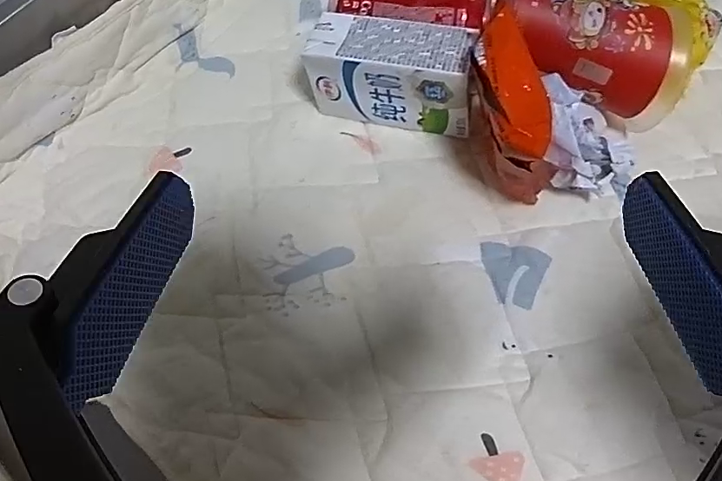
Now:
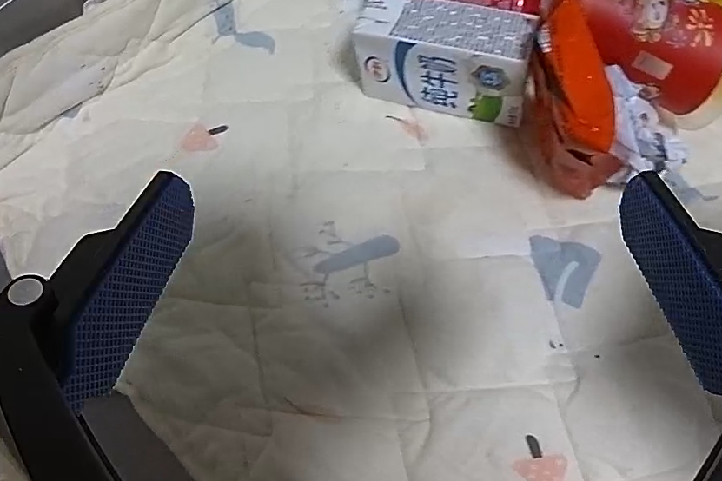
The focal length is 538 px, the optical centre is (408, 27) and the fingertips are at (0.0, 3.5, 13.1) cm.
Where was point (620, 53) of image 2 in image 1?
[558, 61]
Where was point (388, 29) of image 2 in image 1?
[335, 49]
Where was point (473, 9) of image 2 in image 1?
[416, 26]
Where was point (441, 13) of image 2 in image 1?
[385, 32]
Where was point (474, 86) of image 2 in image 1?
[420, 100]
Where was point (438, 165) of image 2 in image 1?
[390, 177]
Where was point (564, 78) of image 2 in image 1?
[499, 89]
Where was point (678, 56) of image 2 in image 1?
[617, 61]
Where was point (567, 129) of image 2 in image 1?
[503, 138]
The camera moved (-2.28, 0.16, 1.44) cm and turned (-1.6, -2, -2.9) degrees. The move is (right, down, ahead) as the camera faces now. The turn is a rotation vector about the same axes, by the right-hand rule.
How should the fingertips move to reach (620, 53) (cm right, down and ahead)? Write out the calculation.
In image 1: (558, 61)
Lens distortion: too large to triangulate
Estimated depth: about 29.0 cm
Right of the camera: about 12.1 cm
Down from the camera: about 1.5 cm
From the fingertips = (right, down, depth) - fingertips = (12.1, 1.5, 29.0) - (0.0, 3.5, 13.1) = (12.1, -2.0, 15.9) cm
If I closed now, would that point be between the fingertips? no
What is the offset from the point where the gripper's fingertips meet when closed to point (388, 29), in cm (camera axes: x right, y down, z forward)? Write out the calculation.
In image 1: (335, 49)
Lens distortion: small
With the camera's turn undone = (335, 49) rotated by (1.6, 2, 2.9) degrees = (353, 31)
Parallax in x = 353 - 388 = -35 px
Pixels from centre = 353 - 408 = -55 px
Depth = (focal length * move right - pixels from centre * move ahead) / parallax = (538 * (-2.28) - (-55) * 1.44) / (-35) = (-1226.64 - (-79.2)) / (-35) = -1147.44 / (-35) = 32.8 cm
Right of the camera = (x - centre x) * depth / focal length = (388 - 408) * 32.8 / 538 = -1.2 cm
Down from the camera = (y - centre y) * depth / focal length = (29 - 27) * 32.8 / 538 = 0.1 cm
From the fingertips = (right, down, depth) - fingertips = (-1.2, 0.1, 32.8) - (0.0, 3.5, 13.1) = (-1.2, -3.4, 19.7) cm
If I closed now, would that point be between the fingertips? no
